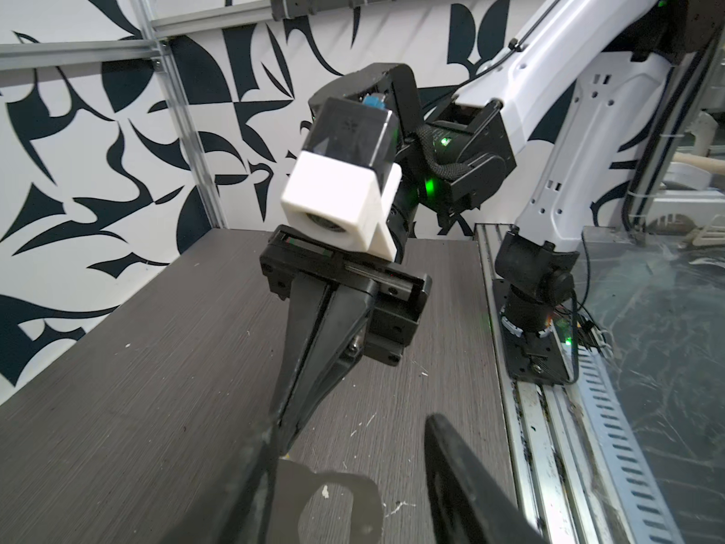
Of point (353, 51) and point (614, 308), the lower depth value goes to point (614, 308).
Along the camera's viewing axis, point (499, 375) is 43 cm out.
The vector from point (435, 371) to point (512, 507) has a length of 39 cm.
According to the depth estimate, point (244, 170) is 80 cm from the camera.
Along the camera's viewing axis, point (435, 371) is 44 cm out.
